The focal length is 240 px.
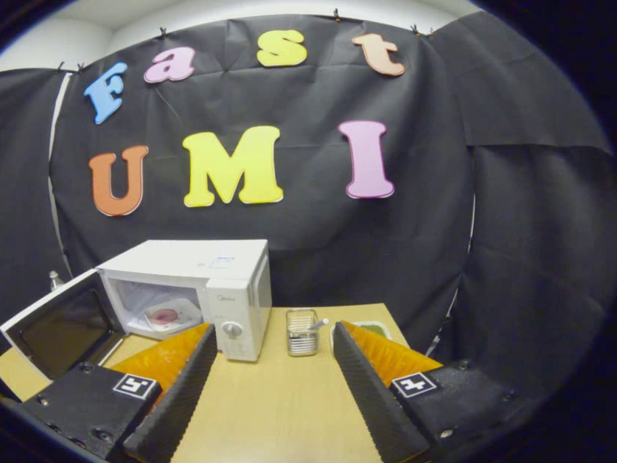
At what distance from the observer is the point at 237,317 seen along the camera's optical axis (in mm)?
421

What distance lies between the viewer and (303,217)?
2.563ft

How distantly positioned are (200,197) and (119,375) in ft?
2.584

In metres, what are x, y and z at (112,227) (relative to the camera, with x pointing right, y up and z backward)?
(-0.791, 0.026, -0.717)

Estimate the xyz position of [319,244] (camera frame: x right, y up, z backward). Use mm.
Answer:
(39, -50, -802)

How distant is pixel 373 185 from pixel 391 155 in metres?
0.138

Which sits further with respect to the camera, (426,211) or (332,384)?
(426,211)

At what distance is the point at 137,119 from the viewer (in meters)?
0.623

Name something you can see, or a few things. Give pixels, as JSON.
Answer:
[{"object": "silvery wire-mesh basket", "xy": [302, 332]}]

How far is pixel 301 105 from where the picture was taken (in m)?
0.711

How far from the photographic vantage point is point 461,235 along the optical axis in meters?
0.804

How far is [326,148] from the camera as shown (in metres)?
0.738

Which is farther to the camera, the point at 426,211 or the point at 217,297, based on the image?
the point at 426,211

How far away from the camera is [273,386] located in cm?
39.3

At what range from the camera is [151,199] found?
2.346 feet

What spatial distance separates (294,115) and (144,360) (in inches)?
32.65

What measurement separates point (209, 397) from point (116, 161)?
3.139ft

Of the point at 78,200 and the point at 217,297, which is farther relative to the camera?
the point at 78,200
